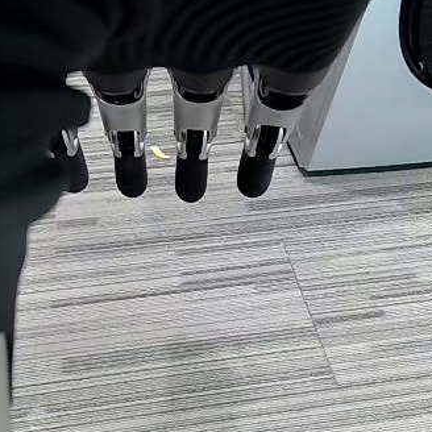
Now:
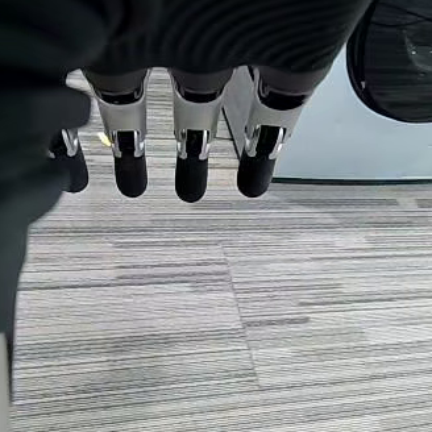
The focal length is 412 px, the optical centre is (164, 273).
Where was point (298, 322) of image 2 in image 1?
[372, 315]
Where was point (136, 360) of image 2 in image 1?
[209, 363]
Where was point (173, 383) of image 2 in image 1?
[247, 384]
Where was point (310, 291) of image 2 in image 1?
[382, 283]
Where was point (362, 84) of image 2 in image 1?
[420, 64]
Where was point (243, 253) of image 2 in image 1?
[306, 250]
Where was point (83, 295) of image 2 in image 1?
[153, 303]
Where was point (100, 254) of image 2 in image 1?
[164, 263]
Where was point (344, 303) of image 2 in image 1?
[421, 293]
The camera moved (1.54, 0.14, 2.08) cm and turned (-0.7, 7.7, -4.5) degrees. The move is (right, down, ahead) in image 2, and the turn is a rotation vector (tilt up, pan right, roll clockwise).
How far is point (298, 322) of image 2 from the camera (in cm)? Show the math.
In image 1: (372, 315)
Lens distortion: small
With the camera's turn undone = (372, 315) rotated by (0.7, -7.7, 4.5) degrees = (303, 321)
Shift in x = 303 - 298 = 5 px, too small to triangulate
Depth ≈ 74.4 cm
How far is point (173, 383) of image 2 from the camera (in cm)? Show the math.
In image 1: (247, 384)
Lens distortion: small
With the camera's turn undone = (247, 384) rotated by (0.7, -7.7, 4.5) degrees = (182, 381)
Shift in x = 182 - 173 = 9 px, too small to triangulate
Depth ≈ 63.9 cm
